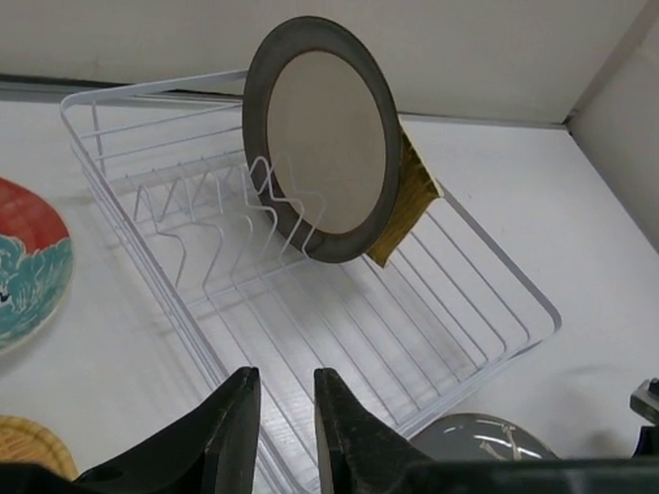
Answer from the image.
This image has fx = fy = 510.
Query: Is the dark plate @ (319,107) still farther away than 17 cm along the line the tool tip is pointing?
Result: yes
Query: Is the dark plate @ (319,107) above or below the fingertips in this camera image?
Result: The dark plate @ (319,107) appears above the fingertips in the camera image.
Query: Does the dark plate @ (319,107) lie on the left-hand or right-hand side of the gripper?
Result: Horizontally, the dark plate @ (319,107) is offset from the gripper to the right.
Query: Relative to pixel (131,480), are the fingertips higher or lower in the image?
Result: In the image, the fingertips appear higher than pixel (131,480).
